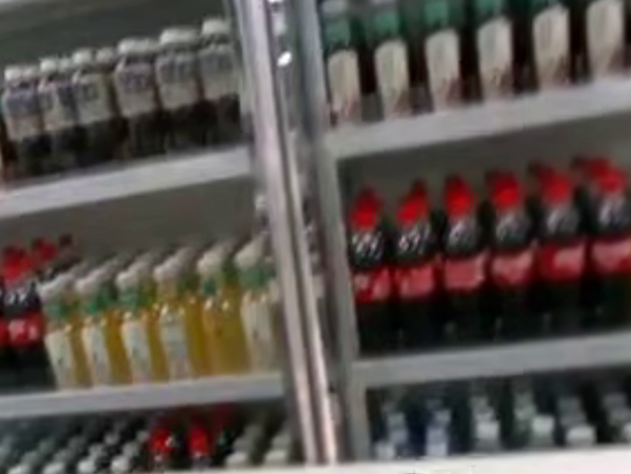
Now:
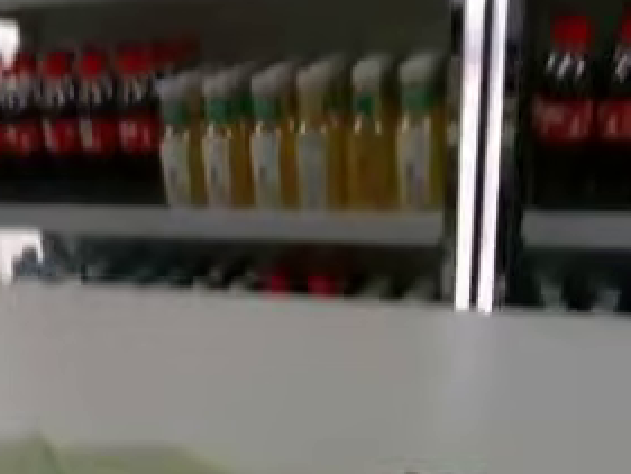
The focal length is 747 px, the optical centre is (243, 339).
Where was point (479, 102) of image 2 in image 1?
[295, 280]
